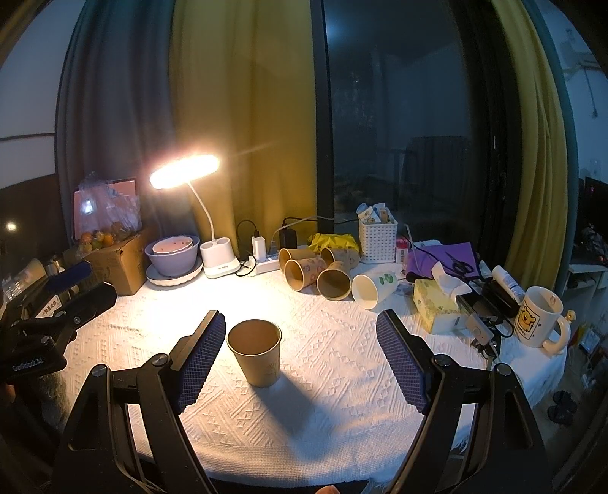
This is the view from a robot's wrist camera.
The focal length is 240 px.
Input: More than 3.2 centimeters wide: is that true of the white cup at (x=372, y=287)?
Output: Yep.
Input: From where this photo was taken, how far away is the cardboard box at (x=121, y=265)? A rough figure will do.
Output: I'd say 45 centimeters.
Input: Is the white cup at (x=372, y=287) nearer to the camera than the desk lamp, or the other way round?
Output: The white cup is in front.
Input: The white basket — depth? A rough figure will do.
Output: Around 60 centimeters.
